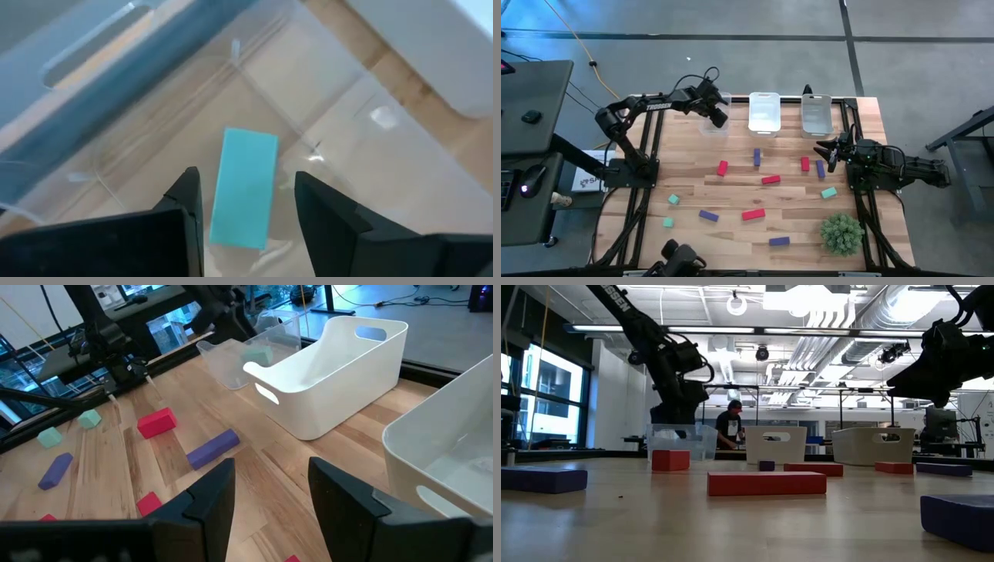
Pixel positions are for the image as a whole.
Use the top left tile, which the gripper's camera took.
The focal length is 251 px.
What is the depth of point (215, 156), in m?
0.166
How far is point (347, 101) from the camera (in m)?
0.179
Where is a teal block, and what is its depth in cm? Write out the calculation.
Location: (246, 201)
Edges: (236, 246), (253, 130)
Size in the image = √((253 - 236)² + (246 - 130)²) = 117 px
Real size ≈ 6.0 cm
Distance = focal length × real size / size in the image = 251 × 6.0 / 117 = 12.9 cm
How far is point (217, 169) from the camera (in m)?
0.165
